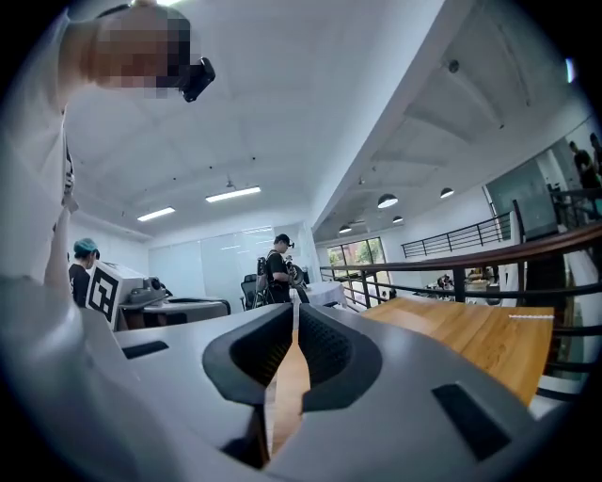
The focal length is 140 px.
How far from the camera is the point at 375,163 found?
3.749 meters

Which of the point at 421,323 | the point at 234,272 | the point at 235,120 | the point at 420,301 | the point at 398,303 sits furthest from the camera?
the point at 234,272

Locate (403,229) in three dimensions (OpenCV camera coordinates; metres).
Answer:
(5.790, -0.503, 7.051)

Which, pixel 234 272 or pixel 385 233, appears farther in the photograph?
pixel 385 233

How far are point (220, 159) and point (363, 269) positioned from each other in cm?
366.9

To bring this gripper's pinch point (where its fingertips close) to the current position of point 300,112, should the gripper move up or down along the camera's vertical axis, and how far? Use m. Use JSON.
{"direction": "up", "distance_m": 2.367}

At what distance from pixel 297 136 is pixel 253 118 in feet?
3.276

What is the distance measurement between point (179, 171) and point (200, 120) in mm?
1614

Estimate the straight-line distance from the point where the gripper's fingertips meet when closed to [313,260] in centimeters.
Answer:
384.3

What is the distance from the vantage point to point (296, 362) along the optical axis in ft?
1.726

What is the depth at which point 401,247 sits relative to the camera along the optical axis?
7.272 metres

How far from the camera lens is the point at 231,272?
3683 millimetres

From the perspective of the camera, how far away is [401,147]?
3.139 meters

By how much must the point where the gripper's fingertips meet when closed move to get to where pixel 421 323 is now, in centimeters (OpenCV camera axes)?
(62.6, 38.3, 42.5)

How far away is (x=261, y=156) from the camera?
3.078 meters

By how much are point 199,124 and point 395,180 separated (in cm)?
634.8

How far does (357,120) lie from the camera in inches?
44.75

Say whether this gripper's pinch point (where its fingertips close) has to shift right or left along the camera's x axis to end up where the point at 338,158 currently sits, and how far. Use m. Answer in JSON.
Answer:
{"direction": "right", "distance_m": 0.524}

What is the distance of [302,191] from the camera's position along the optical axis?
13.909ft

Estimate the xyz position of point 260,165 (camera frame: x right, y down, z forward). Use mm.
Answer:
(-1014, -1819, 3257)

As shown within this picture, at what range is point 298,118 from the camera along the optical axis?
2.242 m

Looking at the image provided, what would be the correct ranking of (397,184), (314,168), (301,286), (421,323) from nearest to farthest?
(421,323), (301,286), (314,168), (397,184)

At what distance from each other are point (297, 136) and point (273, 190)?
70.18 inches

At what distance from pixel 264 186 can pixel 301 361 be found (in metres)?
4.192

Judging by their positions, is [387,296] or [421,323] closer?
[421,323]

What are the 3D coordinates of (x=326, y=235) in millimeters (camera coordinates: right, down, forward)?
(1188, -105, 6404)

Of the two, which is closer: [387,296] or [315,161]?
[315,161]
